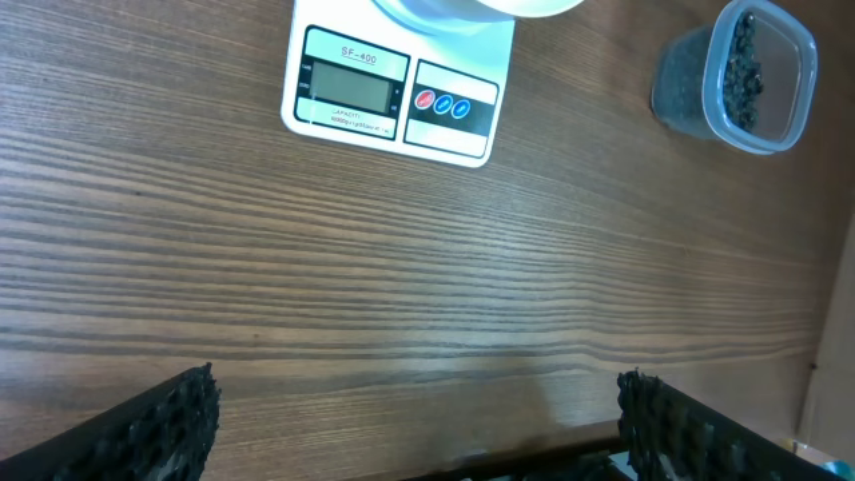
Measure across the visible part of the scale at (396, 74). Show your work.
True span ≈ 15.0 cm
Edges: (287, 56), (502, 96)
Span in the image = √((502 - 287)² + (96 - 56)²) = 219 px
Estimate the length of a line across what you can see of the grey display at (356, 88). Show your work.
True span ≈ 4.9 cm
Edges: (312, 78), (388, 96)
Span in the image = √((388 - 312)² + (96 - 78)²) = 78 px
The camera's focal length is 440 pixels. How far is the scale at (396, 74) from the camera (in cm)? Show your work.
Distance = focal length · true span / span in the image = 440 · 15.0 / 219 = 30.1 cm
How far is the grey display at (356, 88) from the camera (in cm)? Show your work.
Distance = focal length · true span / span in the image = 440 · 4.9 / 78 = 27.6 cm
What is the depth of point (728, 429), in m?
0.07
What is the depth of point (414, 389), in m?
0.35
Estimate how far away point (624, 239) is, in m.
0.44
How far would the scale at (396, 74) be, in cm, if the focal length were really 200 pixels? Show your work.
Distance = focal length · true span / span in the image = 200 · 15.0 / 219 = 13.7 cm
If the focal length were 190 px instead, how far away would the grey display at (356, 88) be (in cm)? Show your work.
Distance = focal length · true span / span in the image = 190 · 4.9 / 78 = 11.9 cm
